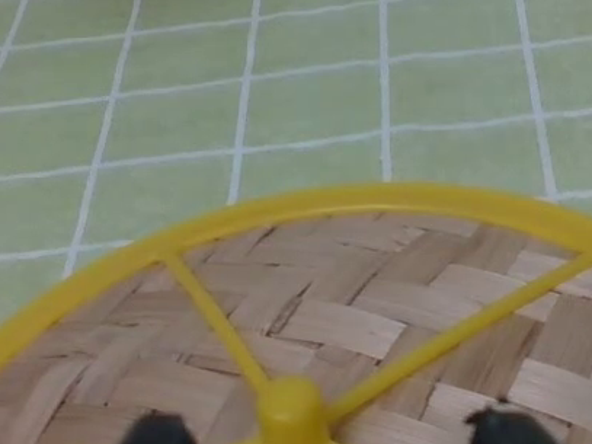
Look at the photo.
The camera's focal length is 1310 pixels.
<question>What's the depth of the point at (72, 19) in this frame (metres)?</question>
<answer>0.458</answer>
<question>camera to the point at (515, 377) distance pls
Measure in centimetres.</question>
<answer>29.1</answer>
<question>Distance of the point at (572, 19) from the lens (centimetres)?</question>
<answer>40.2</answer>
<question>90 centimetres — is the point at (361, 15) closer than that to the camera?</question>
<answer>yes</answer>
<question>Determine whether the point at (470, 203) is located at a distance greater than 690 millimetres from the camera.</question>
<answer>no</answer>
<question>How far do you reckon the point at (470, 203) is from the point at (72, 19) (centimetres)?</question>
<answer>18.5</answer>
